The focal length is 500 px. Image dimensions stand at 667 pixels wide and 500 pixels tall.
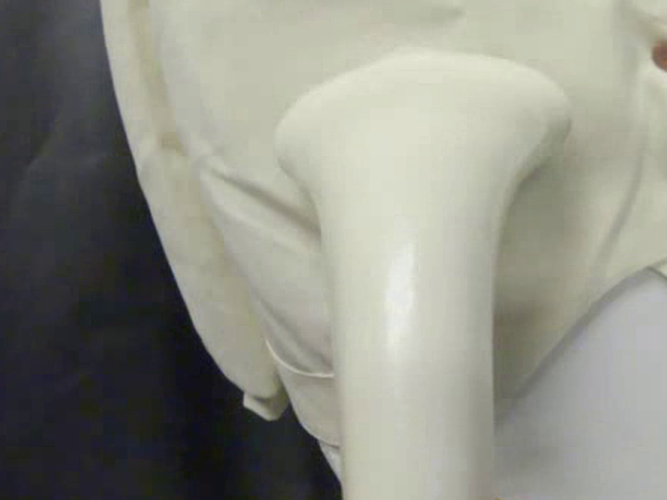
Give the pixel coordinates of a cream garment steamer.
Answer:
[413,350]

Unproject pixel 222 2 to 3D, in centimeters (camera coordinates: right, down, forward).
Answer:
(-5.5, -12.6, 19.1)

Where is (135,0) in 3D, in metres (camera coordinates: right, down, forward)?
(-0.106, -0.146, 0.207)

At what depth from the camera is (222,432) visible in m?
0.403

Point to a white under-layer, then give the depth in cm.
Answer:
(661,426), 21.3 cm

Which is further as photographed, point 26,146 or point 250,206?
point 26,146

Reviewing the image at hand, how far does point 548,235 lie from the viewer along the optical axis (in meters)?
0.200

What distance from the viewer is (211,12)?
0.194 metres

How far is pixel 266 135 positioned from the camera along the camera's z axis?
210 millimetres

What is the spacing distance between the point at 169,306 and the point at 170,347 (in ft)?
0.125

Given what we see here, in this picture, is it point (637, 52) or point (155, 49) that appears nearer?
point (637, 52)

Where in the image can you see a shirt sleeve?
(176, 197)

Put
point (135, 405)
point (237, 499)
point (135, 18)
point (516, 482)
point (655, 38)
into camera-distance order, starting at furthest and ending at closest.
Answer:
point (237, 499)
point (135, 405)
point (516, 482)
point (135, 18)
point (655, 38)

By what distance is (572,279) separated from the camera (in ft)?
0.668

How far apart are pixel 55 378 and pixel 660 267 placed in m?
0.401

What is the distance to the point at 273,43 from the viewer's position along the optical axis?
195 mm

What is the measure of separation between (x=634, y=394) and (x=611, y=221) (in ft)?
0.364

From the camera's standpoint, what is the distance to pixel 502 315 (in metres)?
0.216

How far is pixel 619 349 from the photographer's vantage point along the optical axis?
210 mm

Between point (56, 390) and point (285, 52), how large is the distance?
1.024 feet
